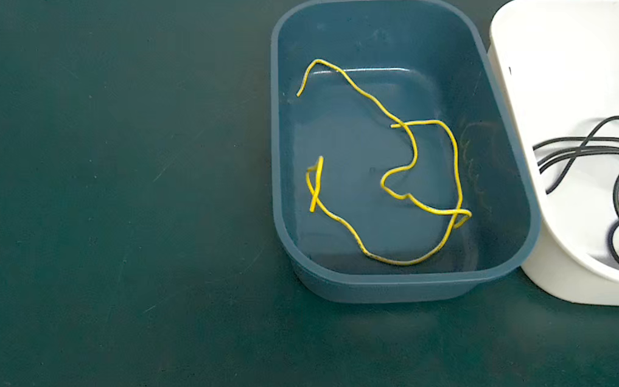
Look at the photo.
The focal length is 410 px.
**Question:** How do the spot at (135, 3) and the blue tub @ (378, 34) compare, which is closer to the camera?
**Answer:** The closer one is the blue tub @ (378, 34).

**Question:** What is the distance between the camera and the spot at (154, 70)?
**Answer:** The spot at (154, 70) sits about 41.8 centimeters away.

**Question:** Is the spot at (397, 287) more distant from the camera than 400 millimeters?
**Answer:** Nope

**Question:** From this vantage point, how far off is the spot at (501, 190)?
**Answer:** Estimated at 29.6 centimeters.

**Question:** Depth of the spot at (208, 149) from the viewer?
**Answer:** Depth: 36.6 centimeters.

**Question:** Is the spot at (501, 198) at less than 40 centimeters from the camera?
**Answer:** Yep

